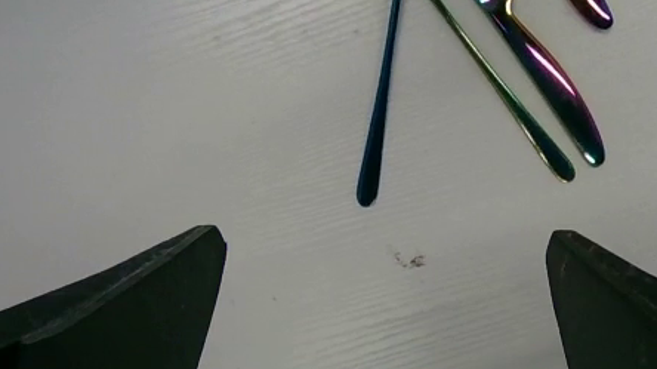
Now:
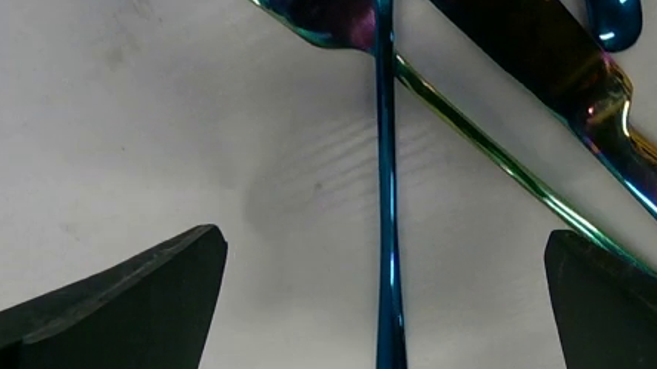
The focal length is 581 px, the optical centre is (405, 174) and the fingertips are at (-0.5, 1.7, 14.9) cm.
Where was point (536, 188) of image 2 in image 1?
[466, 42]
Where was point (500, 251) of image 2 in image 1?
[447, 86]
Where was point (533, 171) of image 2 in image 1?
[466, 31]
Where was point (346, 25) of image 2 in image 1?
out of view
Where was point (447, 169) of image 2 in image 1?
[425, 28]
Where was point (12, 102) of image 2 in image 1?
out of view
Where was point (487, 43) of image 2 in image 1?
out of view
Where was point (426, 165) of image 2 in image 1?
[415, 25]
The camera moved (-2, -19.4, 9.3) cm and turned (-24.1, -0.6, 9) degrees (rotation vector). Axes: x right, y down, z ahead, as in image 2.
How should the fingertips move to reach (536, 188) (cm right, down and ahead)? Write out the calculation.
In image 1: (466, 42)
Lens distortion: small
With the camera's turn undone = (466, 42) rotated by (24.1, 0.6, -9) degrees = (438, -273)
Parallax in y = -273 − 188 = -461 px
Pixels from centre = -273 − 174 = -447 px
Depth = (focal length × move down − pixels from centre × move ahead) ÷ parallax = (581 × (-19.4) − (-447) × 9.3) ÷ (-461) = (-11271.4 − (-4157.1)) ÷ (-461) = -7114.3 ÷ (-461) = 15.4 cm
Right of the camera = (x − centre x) × depth ÷ focal length = (536 − 405) × 15.4 ÷ 581 = 3.5 cm
Down from the camera = (y − centre y) × depth ÷ focal length = (188 − 174) × 15.4 ÷ 581 = 0.4 cm
Offset = (right, down, depth) − fingertips = (3.5, 0.4, 15.4) − (-0.5, 1.7, 14.9) = (4.0, -1.3, 0.5) cm
Between the fingers? maybe
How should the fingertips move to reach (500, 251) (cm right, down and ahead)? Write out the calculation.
In image 1: (447, 86)
Lens distortion: small
With the camera's turn undone = (447, 86) rotated by (24.1, 0.6, -9) degrees = (423, -206)
Parallax in y = -206 − 251 = -457 px
Pixels from centre = -206 − 174 = -380 px
Depth = (focal length × move down − pixels from centre × move ahead) ÷ parallax = (581 × (-19.4) − (-380) × 9.3) ÷ (-457) = (-11271.4 − (-3534)) ÷ (-457) = -7737.4 ÷ (-457) = 16.9 cm
Right of the camera = (x − centre x) × depth ÷ focal length = (500 − 405) × 16.9 ÷ 581 = 2.8 cm
Down from the camera = (y − centre y) × depth ÷ focal length = (251 − 174) × 16.9 ÷ 581 = 2.2 cm
Offset = (right, down, depth) − fingertips = (2.8, 2.2, 16.9) − (-0.5, 1.7, 14.9) = (3.3, 0.5, 2.0) cm
Between the fingers? no
